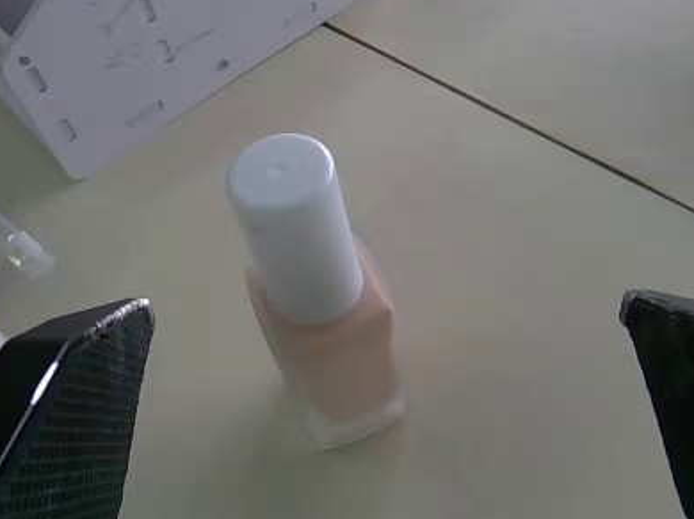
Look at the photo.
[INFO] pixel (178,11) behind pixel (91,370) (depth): 21.8 centimeters
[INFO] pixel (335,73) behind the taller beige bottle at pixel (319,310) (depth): 16.8 centimeters
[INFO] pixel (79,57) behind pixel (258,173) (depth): 12.6 centimeters
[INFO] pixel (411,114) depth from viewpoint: 31.3 centimeters
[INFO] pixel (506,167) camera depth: 28.6 centimeters
